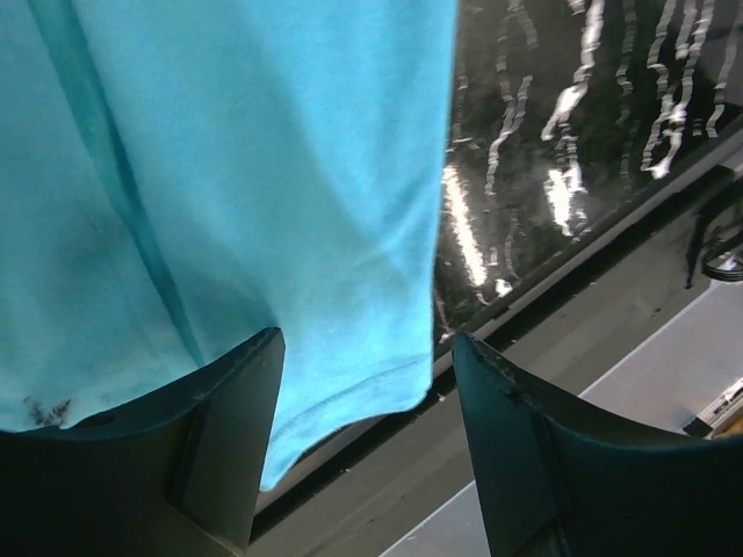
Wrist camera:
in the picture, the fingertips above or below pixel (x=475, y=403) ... Above.
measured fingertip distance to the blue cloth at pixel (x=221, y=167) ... 7 centimetres.
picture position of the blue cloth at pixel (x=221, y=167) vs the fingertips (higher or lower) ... Higher.
